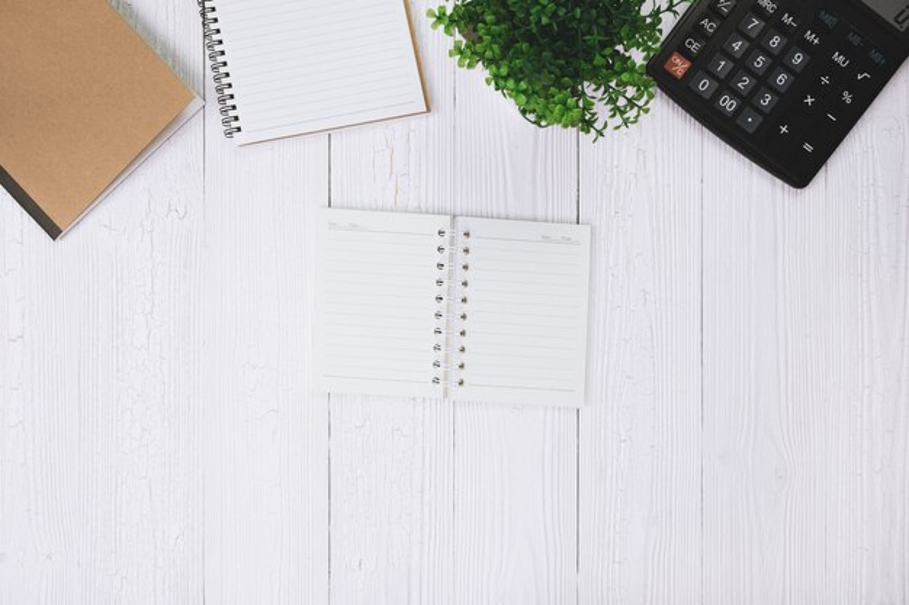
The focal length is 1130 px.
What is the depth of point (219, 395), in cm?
90.9
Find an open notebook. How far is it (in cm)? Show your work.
Position in the image: (452, 308)
Edge pixels: (318, 296), (585, 319)
Span in pixels = sqrt((585 - 318)^2 + (319 - 296)^2) = 268 px
True span ≈ 21.3 cm
Depth = focal length * true span / span in pixels = 1130 * 21.3 / 268 = 89.8 cm
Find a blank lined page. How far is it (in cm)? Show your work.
Position in the image: (522, 312)
Edge pixels: (520, 402), (522, 222)
Span in pixels = sqrt((522 - 520)^2 + (402 - 222)^2) = 180 px
True span ≈ 14.3 cm
Depth = focal length * true span / span in pixels = 1130 * 14.3 / 180 = 89.8 cm
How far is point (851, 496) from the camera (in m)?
0.913
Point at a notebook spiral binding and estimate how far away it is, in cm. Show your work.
Position in the image: (442, 306)
Edge pixels: (447, 383), (452, 235)
Span in pixels = sqrt((452 - 447)^2 + (383 - 235)^2) = 148 px
True span ≈ 11.8 cm
Depth = focal length * true span / span in pixels = 1130 * 11.8 / 148 = 90.1 cm
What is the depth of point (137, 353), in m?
0.909
